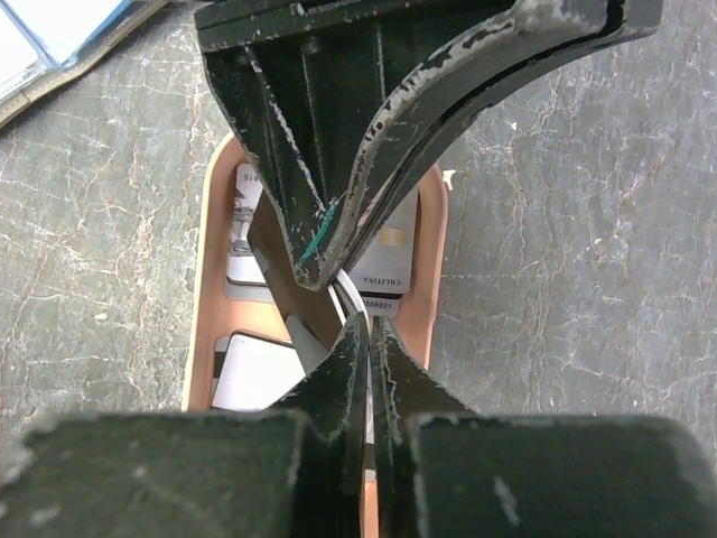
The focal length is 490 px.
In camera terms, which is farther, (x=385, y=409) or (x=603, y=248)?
(x=603, y=248)

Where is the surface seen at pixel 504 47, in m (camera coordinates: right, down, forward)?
(0.022, -0.034, 0.072)

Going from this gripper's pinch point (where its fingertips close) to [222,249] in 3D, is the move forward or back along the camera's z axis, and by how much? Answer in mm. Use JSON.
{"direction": "forward", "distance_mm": 71}

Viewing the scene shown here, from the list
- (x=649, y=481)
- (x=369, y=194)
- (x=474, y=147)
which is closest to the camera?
(x=649, y=481)

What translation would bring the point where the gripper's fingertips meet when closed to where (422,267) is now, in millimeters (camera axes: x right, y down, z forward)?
(26, -18, 75)

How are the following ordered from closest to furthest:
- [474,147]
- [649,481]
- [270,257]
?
1. [649,481]
2. [270,257]
3. [474,147]

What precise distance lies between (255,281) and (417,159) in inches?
5.35

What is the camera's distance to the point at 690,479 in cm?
3.0

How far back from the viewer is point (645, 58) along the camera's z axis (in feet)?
0.868

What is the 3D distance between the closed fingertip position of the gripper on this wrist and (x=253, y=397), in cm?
10.5

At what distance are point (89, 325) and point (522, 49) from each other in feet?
0.746

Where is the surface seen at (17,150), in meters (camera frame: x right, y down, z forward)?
(-0.156, -0.054, 0.227)

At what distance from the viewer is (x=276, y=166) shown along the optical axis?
0.144 meters

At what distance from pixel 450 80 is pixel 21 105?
0.712ft

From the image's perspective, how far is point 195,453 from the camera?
0.032 m

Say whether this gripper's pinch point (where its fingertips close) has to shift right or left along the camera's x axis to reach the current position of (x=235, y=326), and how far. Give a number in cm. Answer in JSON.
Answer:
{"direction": "left", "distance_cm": 6.2}

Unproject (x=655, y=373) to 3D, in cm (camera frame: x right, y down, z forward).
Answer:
(17.1, 6.0, 26.9)

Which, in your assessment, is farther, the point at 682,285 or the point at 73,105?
the point at 682,285

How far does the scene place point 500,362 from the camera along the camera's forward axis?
0.844ft

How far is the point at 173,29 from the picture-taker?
234 millimetres

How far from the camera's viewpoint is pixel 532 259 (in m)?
0.259

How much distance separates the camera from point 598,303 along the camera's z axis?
26.4cm

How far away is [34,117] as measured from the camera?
0.227 meters

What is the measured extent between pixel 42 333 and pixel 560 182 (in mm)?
271

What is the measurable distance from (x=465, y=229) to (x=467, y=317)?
4.7 cm

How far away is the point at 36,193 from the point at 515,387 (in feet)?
0.840

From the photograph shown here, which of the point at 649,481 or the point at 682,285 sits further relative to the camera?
the point at 682,285
